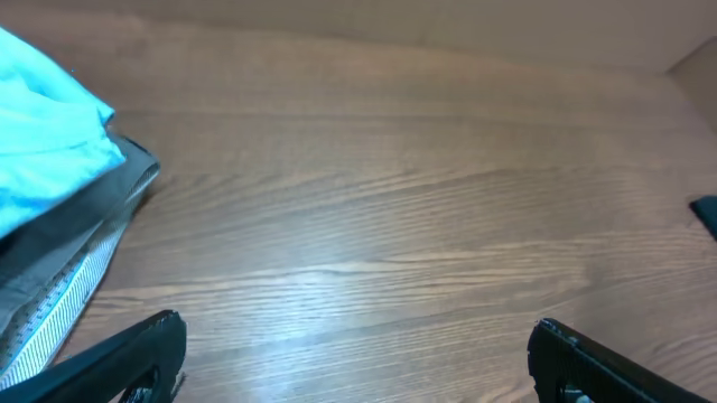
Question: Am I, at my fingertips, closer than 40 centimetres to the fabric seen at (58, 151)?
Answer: Yes.

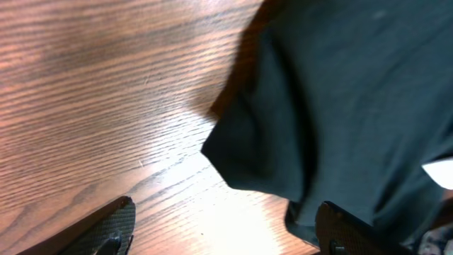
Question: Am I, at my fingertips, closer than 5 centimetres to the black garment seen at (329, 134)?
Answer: No.

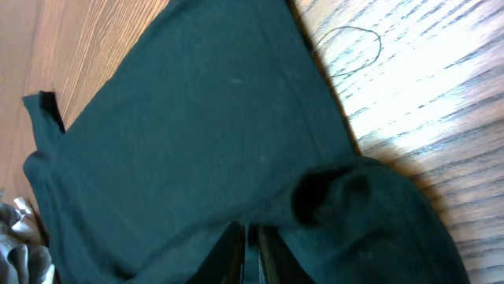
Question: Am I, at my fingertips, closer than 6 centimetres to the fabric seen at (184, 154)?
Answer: No.

